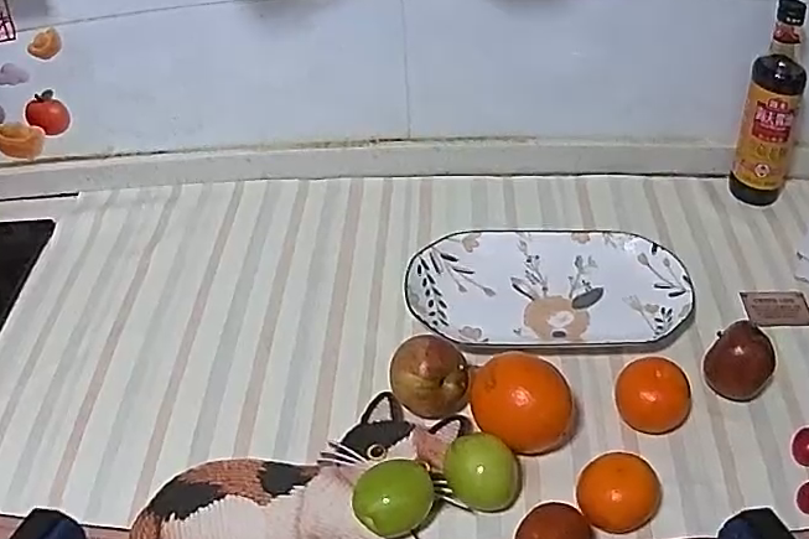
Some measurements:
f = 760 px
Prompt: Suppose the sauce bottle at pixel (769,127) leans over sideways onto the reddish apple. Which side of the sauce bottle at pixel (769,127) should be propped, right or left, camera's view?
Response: Left.

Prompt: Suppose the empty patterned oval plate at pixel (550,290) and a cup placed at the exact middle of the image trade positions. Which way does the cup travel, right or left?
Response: Right.

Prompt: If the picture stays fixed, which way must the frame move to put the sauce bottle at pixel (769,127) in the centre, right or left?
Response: Right.

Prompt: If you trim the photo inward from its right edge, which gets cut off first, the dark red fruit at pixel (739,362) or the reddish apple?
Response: The dark red fruit.

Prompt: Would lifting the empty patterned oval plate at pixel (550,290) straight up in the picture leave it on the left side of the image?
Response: No.

